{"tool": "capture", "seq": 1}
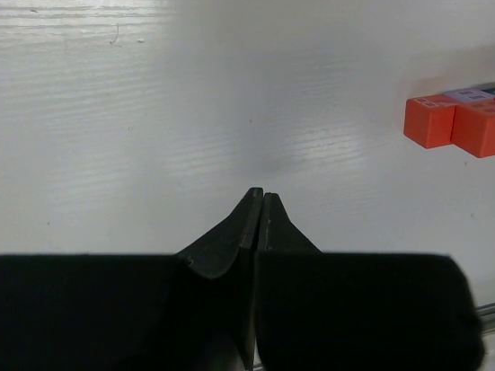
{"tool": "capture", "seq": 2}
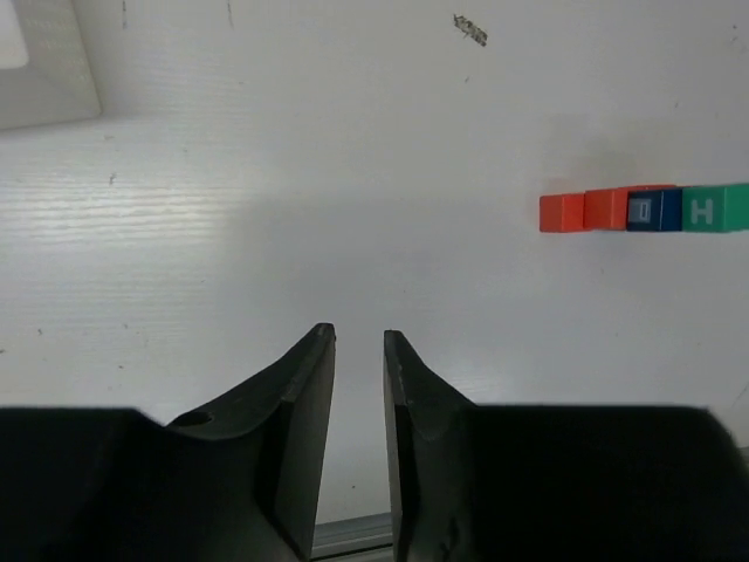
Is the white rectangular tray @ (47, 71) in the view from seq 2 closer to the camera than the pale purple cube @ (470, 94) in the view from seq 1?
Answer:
Yes.
